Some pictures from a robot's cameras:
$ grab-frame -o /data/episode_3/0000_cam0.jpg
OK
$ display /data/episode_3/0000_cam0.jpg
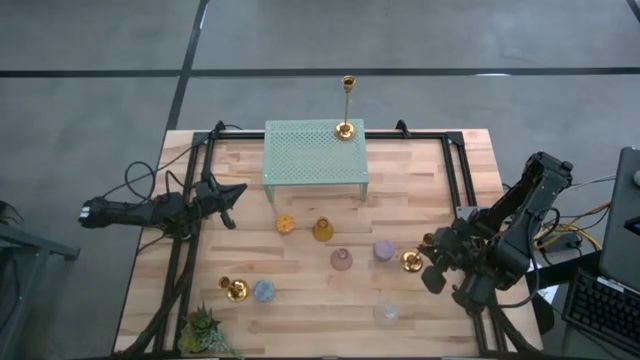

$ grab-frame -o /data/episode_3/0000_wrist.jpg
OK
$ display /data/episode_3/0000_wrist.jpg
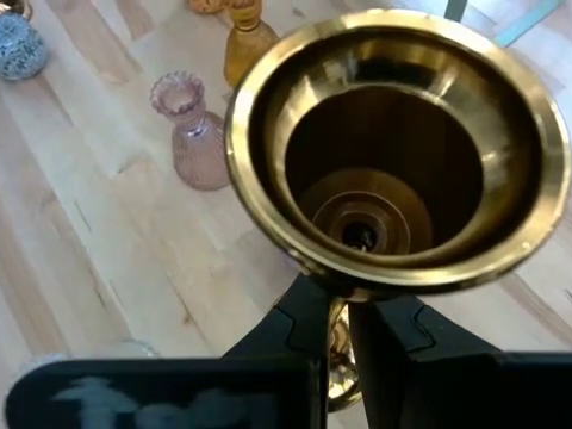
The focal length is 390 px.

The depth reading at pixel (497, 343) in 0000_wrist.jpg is 28.0cm.
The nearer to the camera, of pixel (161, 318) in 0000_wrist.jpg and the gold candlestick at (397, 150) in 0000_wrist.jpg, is the gold candlestick at (397, 150) in 0000_wrist.jpg.
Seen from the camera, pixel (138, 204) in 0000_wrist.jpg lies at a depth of 35.8cm.
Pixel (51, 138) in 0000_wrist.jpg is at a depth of 39.6cm.
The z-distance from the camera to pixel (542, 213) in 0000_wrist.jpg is 6.4cm.
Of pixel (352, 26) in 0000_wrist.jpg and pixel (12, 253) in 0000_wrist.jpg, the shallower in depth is pixel (352, 26) in 0000_wrist.jpg.
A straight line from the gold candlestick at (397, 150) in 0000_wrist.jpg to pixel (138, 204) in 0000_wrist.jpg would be 30.5cm long.
